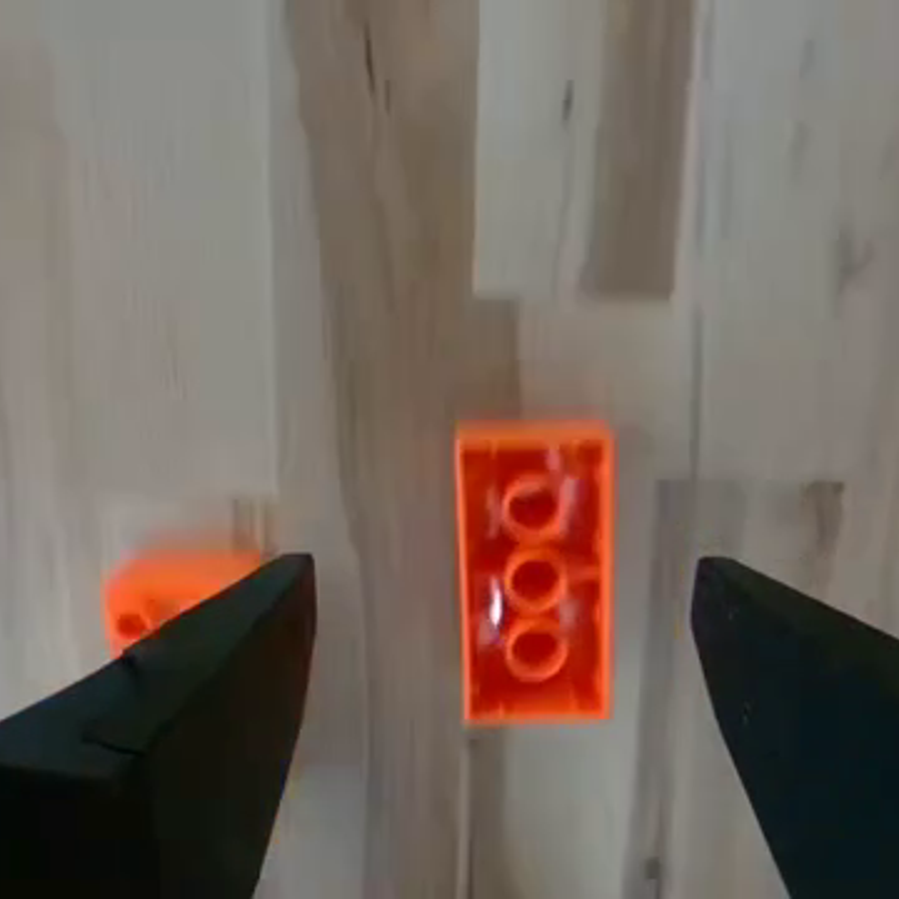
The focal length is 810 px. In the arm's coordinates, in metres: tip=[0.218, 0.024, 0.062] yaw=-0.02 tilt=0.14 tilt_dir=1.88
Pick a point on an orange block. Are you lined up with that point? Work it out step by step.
Orange block: pixel (535, 498)
Spot straight below the gripper: (509, 494)
Gap right in the picture ≈ 0.005 m
Gap up in the picture ≈ -0.002 m
Picture right, in the arm's axes = (cos(yaw), sin(yaw)) = (cos(-0.02), sin(-0.02)) = (1.000, -0.020)
Picture up, in the arm's axes = (-sin(yaw), cos(yaw)) = (0.020, 1.000)
Move = gap right × picture right + gap up × picture up = 0.005 × (1.000, -0.020) + (-0.002) × (0.020, 1.000) = (0.005, -0.002) m
Goal = tip + move = (0.218, 0.024) + (0.005, -0.002) = (0.223, 0.022) m
Distance to move = √(0.005² + (-0.002)²) = 0.005 m
Lined up (within 0.02 m)? 0.005 < 0.02, so yes
